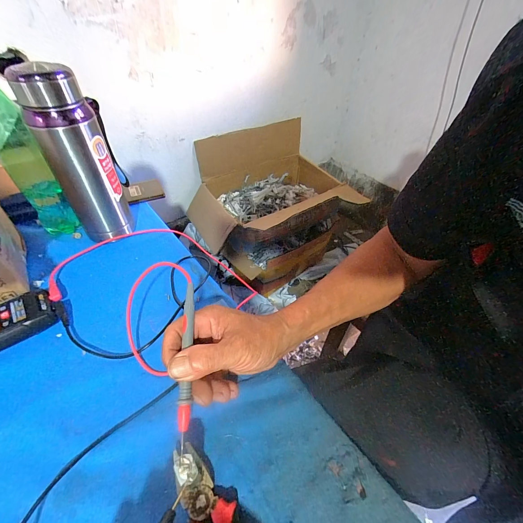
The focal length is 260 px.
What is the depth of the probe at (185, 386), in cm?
24.2
